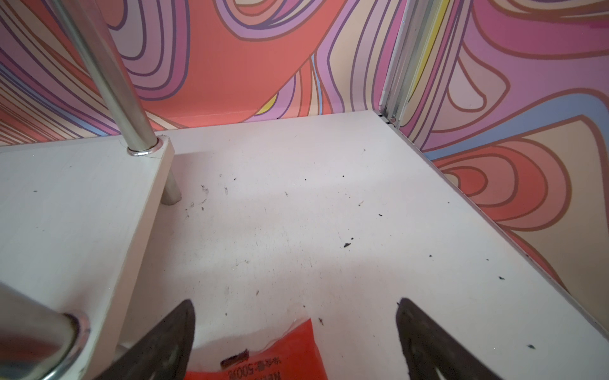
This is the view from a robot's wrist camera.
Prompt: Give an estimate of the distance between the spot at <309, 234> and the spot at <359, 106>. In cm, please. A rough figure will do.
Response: 33 centimetres

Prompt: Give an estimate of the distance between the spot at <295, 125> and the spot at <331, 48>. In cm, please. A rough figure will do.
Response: 14 centimetres

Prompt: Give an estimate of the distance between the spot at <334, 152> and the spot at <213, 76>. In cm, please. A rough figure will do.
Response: 24 centimetres

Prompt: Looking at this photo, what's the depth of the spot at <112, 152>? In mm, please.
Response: 203 millimetres

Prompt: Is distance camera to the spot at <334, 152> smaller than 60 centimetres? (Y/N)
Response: Y

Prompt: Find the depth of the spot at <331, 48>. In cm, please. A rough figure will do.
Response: 37 centimetres

